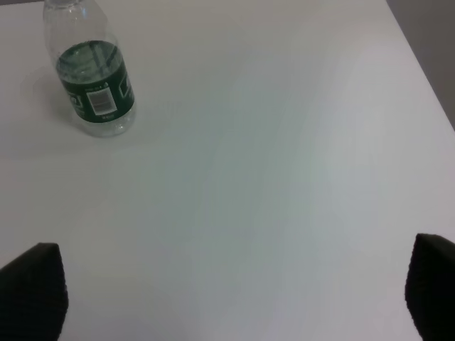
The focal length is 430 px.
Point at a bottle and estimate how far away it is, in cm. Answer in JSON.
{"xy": [81, 42], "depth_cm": 35.5}
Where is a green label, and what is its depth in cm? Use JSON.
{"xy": [102, 101], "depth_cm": 39.3}
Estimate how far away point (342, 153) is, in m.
0.423
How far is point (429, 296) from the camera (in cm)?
11.2
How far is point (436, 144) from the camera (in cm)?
42.7
